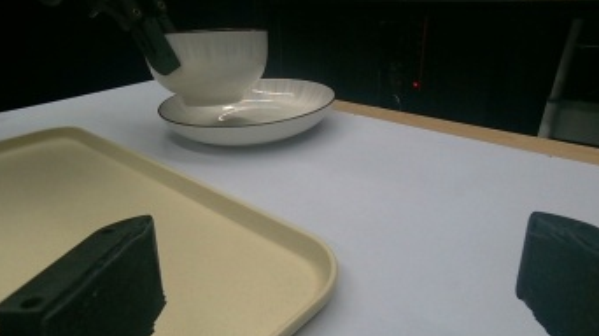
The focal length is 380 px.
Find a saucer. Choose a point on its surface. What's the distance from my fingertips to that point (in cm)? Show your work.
Where the fingertips would meet: at (333, 232), depth ≈ 11.2 cm
Saucer: at (282, 107), depth ≈ 43.3 cm
Ahead = object depth - fingertip depth = 43.3 - 11.2 = 32.1 cm
Right of the fingertips ≈ -3.2 cm
Down from the fingertips ≈ -11.8 cm
Distance = √(ahead² + right² + down²) = √(32.1² + (-3.2)² + (-11.8)²) = 34.3 cm
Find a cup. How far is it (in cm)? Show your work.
Pixel: (223, 55)
Opposite edges: (208, 30), (208, 105)
Size in pixels = 105 - 30 = 75 px
True size ≈ 7.0 cm
Depth = focal length · true size / size in pixels = 380 · 7.0 / 75 = 35.5 cm
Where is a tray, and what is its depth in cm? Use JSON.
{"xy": [30, 189], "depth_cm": 29.5}
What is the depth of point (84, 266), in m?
0.061
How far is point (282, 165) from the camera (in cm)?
31.9
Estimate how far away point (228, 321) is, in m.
0.172
